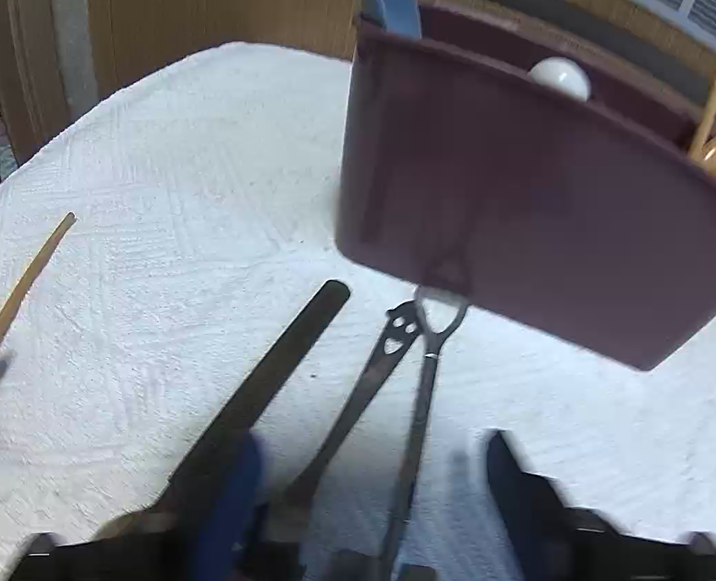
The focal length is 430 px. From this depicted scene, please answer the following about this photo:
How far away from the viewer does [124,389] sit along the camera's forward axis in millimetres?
136

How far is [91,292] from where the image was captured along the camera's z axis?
6.34 inches

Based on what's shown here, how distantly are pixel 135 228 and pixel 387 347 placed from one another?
0.134 meters

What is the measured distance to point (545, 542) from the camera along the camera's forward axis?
6.6 centimetres

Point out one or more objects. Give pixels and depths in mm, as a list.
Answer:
- dark flat-handled spoon (266, 382): 146 mm
- white spoon (560, 78): 110 mm
- small shovel-shaped spoon (411, 479): 132 mm
- maroon holder (529, 216): 143 mm

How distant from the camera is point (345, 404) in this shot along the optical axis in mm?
147

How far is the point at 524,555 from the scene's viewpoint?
7.4 cm

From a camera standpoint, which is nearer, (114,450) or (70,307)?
(114,450)

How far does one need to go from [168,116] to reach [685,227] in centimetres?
30.0

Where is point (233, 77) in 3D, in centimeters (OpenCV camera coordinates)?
(-10.2, -17.6, 30.8)

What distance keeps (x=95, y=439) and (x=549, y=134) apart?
0.182 m

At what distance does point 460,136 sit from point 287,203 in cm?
10.7

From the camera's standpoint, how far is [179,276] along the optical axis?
0.173 m

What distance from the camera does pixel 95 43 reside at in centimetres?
47.8

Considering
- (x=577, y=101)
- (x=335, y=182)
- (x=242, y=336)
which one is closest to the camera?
(x=577, y=101)

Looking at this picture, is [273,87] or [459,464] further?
[273,87]

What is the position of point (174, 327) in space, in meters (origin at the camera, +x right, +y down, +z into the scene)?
(-0.072, 0.014, 0.157)

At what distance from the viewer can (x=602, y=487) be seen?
0.441 feet
